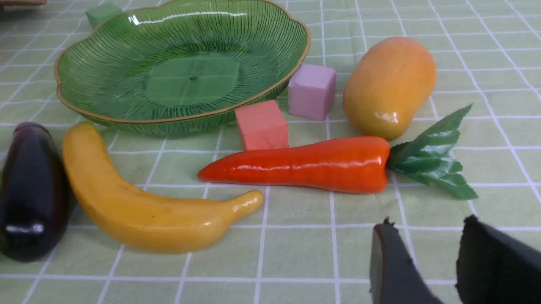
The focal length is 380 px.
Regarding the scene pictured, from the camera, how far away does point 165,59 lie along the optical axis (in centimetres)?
44.5

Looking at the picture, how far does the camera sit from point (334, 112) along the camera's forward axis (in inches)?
14.05

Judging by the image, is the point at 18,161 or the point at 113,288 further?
the point at 18,161

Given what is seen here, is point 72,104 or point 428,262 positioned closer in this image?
point 428,262

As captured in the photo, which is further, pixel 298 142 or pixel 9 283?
pixel 298 142

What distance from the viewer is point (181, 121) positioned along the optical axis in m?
0.30

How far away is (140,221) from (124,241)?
0.076 feet

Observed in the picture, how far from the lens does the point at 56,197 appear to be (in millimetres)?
264

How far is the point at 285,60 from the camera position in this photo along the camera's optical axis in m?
0.41

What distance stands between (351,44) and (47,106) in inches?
13.15

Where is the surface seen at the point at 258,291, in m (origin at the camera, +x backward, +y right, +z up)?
(-0.231, -0.012, -0.080)

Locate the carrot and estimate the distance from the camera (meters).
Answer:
[304, 164], 0.273 meters

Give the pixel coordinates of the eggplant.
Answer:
(29, 189)

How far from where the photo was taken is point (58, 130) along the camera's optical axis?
36.3cm

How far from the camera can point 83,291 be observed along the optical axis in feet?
0.79

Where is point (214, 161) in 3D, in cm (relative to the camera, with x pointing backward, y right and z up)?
(-31.8, -5.3, -0.2)

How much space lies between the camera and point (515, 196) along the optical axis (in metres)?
0.27

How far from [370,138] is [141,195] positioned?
0.526ft

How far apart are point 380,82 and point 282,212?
12.4cm
